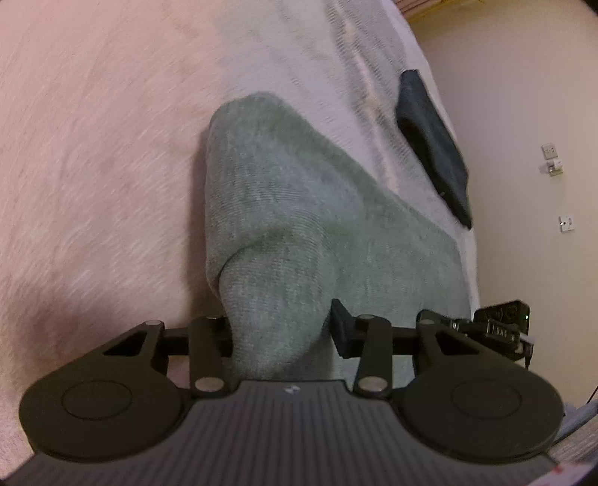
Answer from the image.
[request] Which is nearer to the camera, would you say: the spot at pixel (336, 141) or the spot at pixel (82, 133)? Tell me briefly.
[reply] The spot at pixel (82, 133), I think.
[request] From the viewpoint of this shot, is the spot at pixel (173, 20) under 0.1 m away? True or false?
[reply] false
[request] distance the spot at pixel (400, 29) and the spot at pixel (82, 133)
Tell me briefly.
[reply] Close to 0.959 m.
